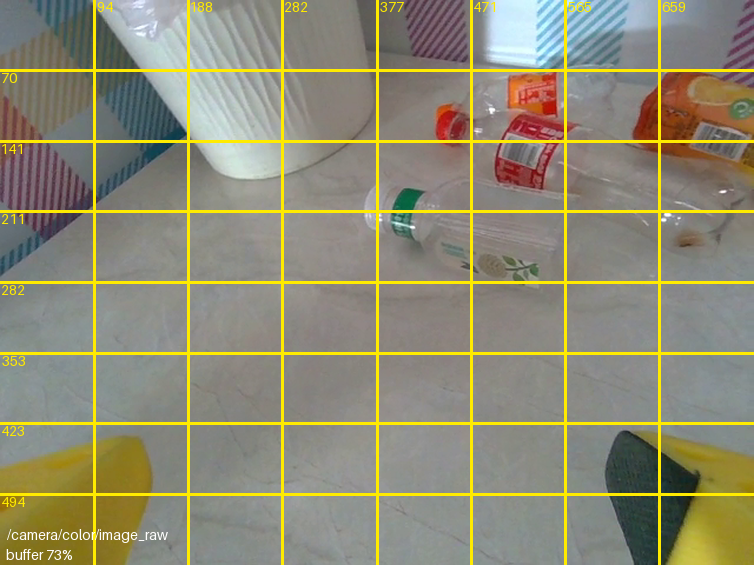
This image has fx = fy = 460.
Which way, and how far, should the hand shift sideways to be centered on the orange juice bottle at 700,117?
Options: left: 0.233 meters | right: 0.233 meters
right: 0.233 meters
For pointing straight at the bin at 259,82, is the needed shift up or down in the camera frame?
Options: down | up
up
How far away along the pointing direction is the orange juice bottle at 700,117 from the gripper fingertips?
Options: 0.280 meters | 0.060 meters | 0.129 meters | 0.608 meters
0.280 meters
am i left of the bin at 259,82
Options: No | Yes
No
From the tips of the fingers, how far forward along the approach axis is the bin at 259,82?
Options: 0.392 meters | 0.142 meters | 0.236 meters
0.392 meters
